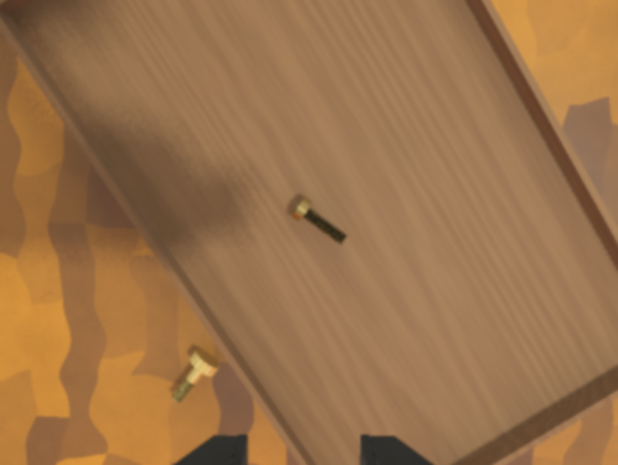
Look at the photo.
<question>What's the camera's distance to the tray seen at (384, 144)?</question>
<answer>Around 29.5 centimeters.</answer>
<question>Estimate the real-world distance between the bolt seen at (317, 220) and the tray seen at (384, 144).</question>
<answer>Around 4.8 centimeters.</answer>
<question>Depth reading at the bolt seen at (317, 220)?</question>
<answer>Around 29.1 centimeters.</answer>
<question>What's the depth to the spot at pixel (62, 69)?</question>
<answer>Around 28.9 centimeters.</answer>
<question>Work out how far the spot at pixel (268, 411) is from the spot at pixel (315, 213).</question>
<answer>Around 9.6 centimeters.</answer>
<question>Please report the distance between the lens and the spot at pixel (315, 213).</question>
<answer>Around 29.1 centimeters.</answer>
